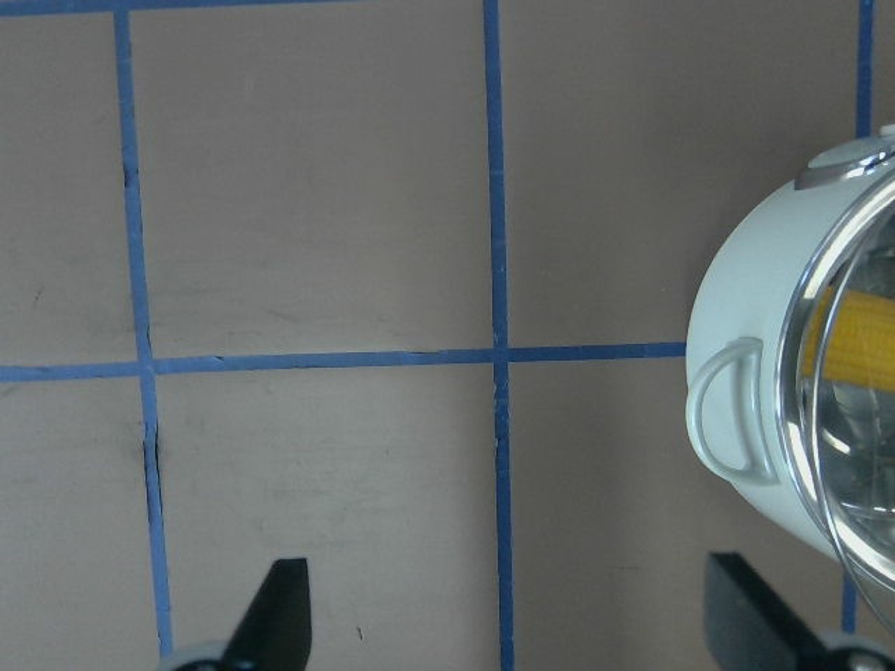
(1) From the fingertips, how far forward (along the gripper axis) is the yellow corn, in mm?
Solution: about 190 millimeters
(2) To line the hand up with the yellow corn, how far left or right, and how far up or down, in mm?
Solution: right: 207 millimeters and up: 26 millimeters
